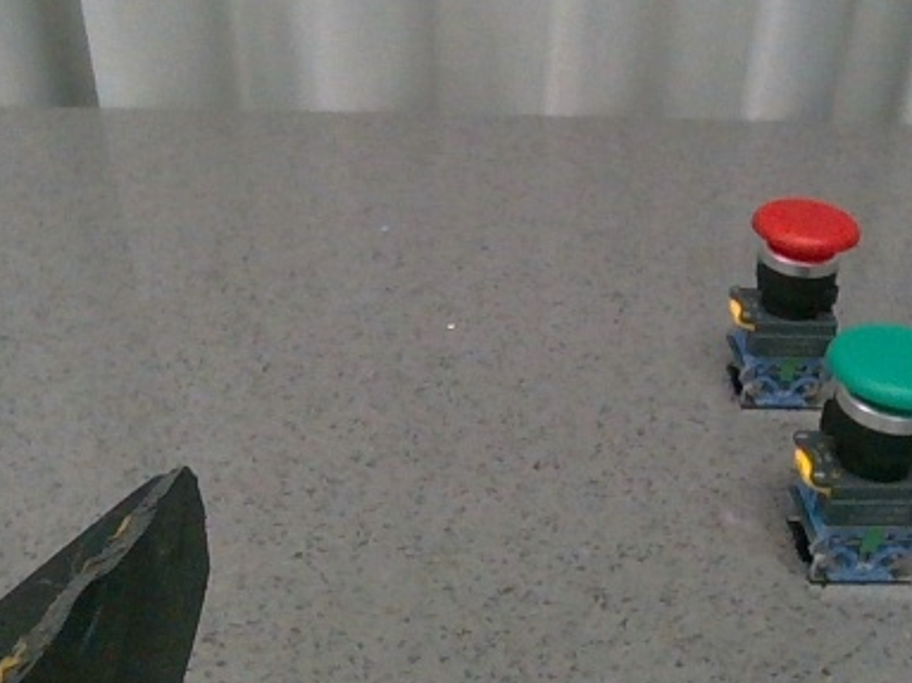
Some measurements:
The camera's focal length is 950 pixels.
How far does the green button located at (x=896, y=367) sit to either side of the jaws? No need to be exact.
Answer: 10 cm to the right.
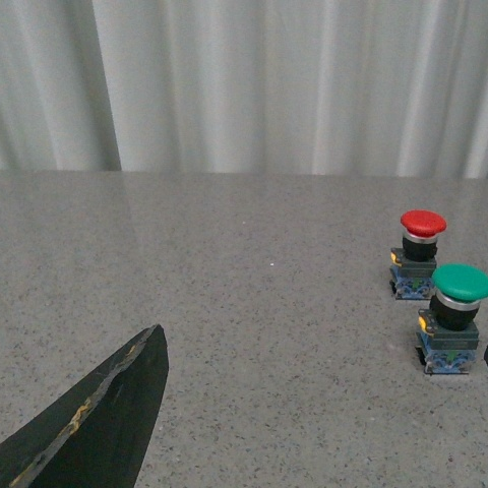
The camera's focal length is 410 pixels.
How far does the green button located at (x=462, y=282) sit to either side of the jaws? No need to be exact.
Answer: 10 cm to the right.
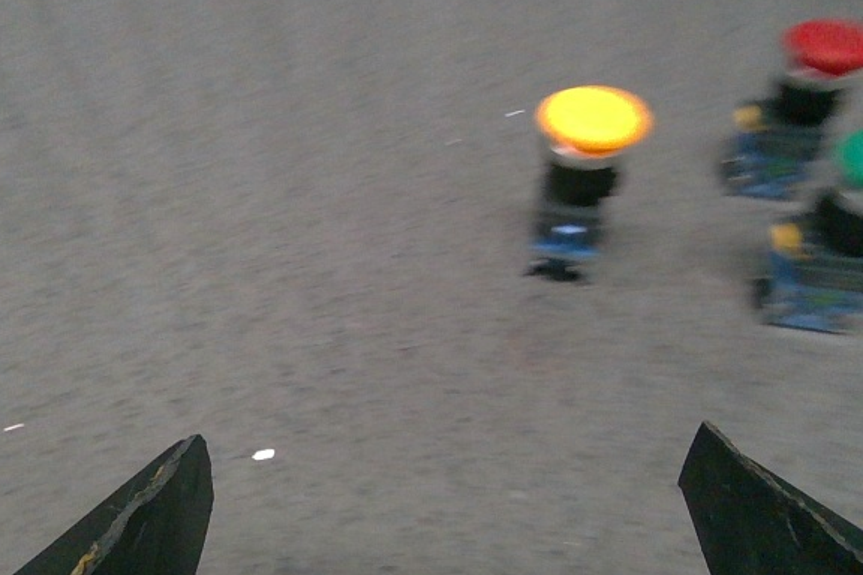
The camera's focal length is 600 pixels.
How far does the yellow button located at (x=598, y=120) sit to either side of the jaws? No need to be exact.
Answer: 8 cm to the right.
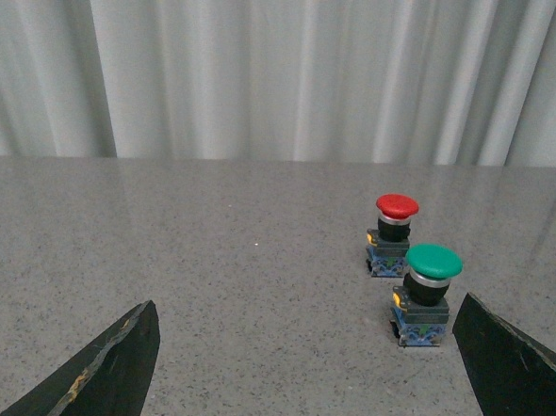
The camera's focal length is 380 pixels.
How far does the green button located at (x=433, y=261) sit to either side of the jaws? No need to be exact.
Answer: 11 cm to the right.
